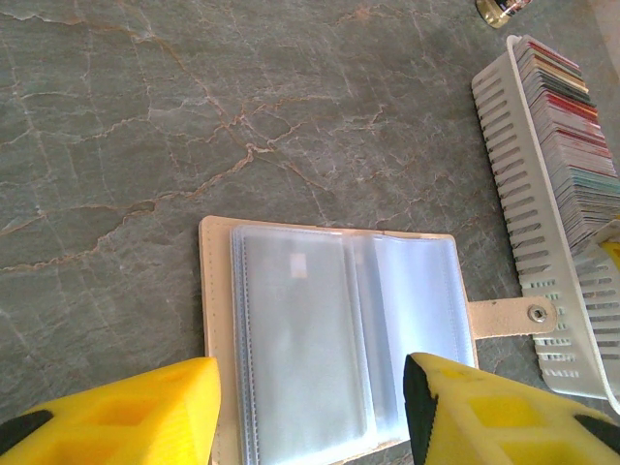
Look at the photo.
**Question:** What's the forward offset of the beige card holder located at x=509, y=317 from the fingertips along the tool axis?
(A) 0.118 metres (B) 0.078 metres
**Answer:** A

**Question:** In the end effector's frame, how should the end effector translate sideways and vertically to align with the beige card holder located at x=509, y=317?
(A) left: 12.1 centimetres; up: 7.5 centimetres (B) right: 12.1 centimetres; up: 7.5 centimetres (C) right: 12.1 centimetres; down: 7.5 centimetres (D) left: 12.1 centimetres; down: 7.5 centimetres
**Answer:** C

